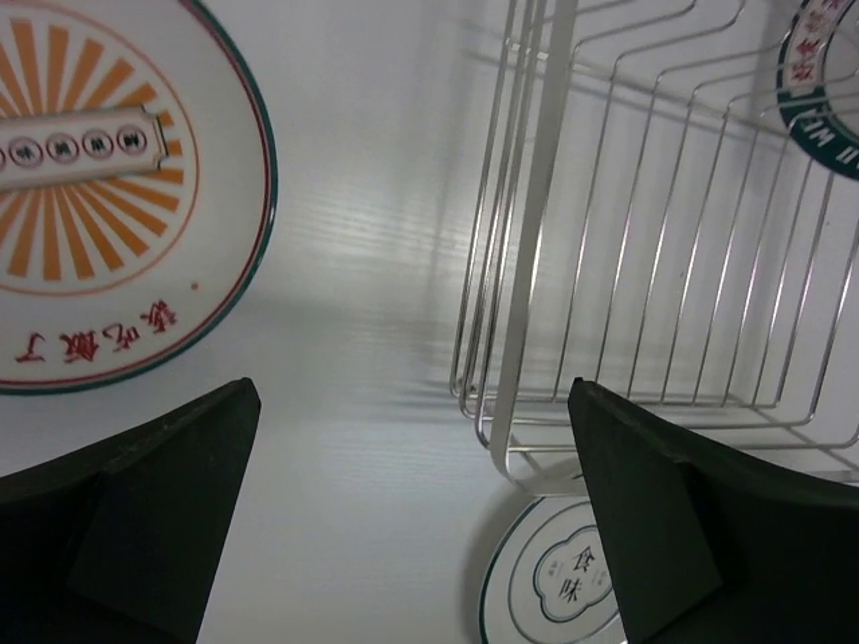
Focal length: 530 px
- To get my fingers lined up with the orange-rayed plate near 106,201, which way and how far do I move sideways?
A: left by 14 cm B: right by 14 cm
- A
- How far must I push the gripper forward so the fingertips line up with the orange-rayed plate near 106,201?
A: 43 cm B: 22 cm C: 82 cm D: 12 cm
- D
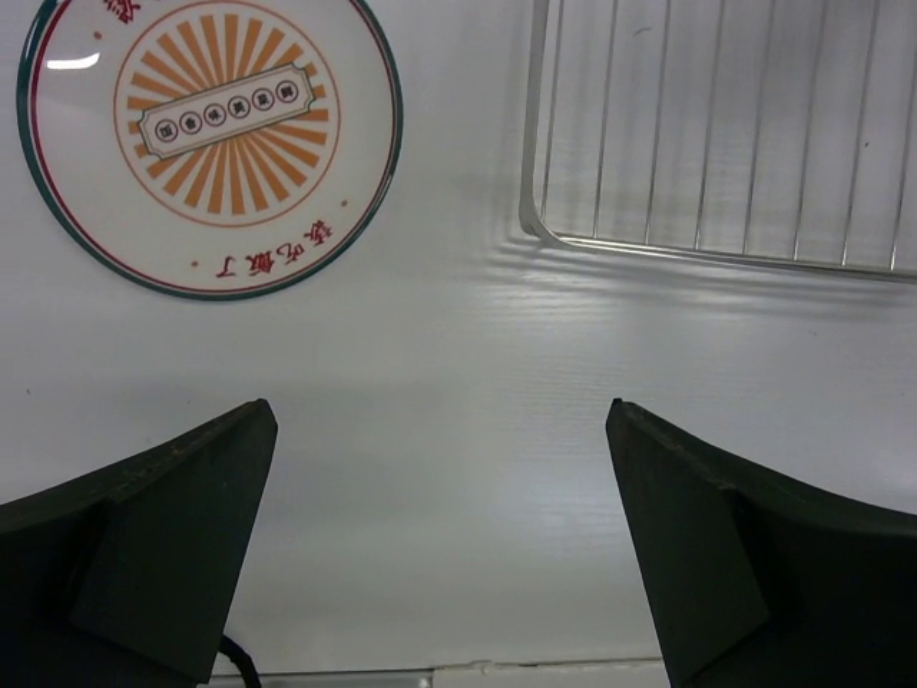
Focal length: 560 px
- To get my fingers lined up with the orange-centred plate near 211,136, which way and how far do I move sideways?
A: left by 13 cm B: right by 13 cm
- A
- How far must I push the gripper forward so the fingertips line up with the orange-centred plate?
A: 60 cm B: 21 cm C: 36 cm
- B
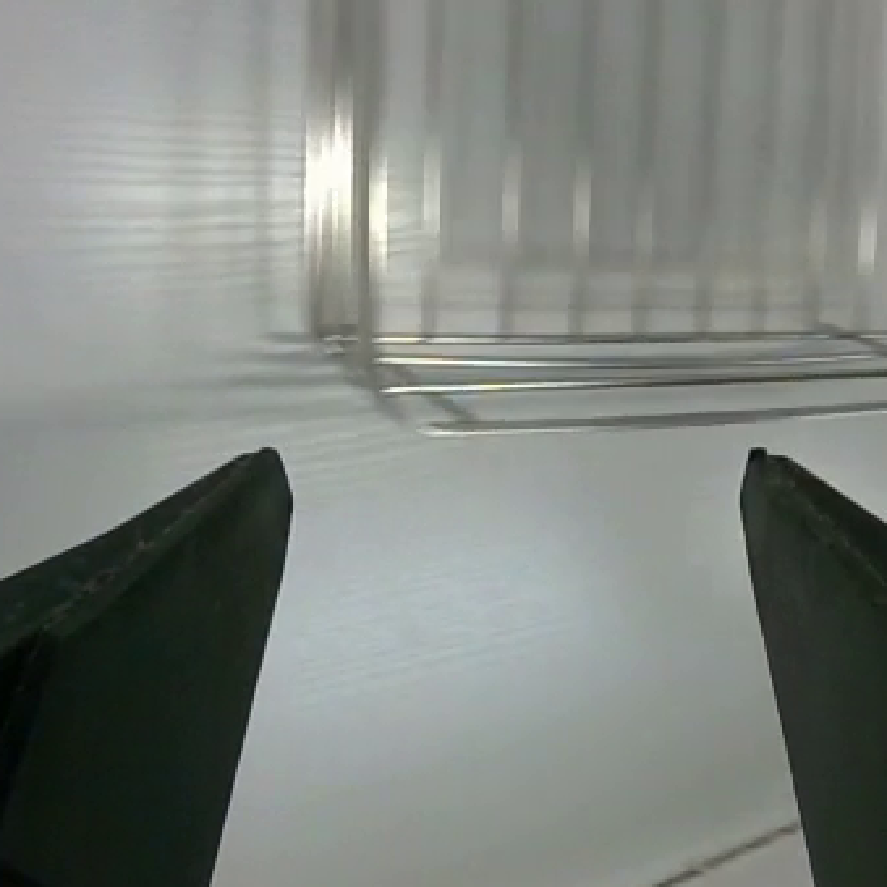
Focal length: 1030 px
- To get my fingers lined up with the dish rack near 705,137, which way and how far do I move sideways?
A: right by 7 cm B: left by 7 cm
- A
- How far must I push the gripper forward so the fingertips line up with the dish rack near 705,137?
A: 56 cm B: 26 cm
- B
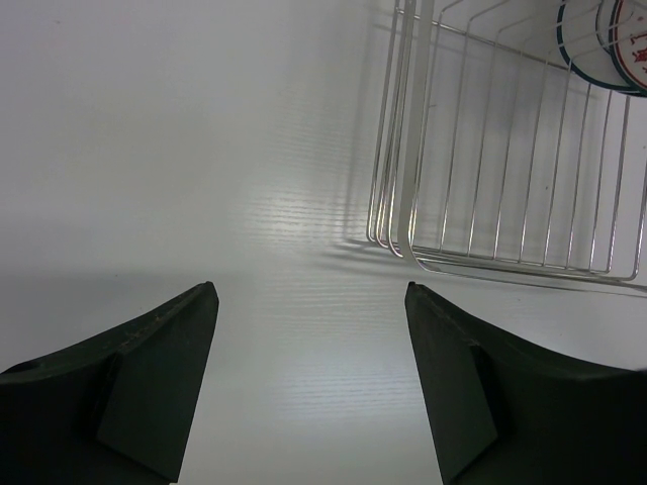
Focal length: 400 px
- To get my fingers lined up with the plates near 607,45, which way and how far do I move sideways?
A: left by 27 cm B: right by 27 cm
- B
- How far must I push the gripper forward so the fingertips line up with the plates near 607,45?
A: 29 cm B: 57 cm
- A
